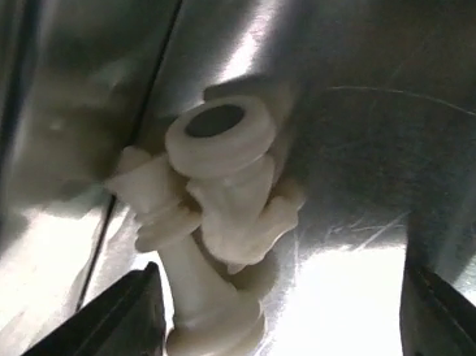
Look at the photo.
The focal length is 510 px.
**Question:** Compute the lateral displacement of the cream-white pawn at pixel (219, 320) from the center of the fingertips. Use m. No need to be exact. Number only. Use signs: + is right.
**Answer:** -0.01

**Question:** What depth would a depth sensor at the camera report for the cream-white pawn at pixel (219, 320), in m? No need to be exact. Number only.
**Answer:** 0.09

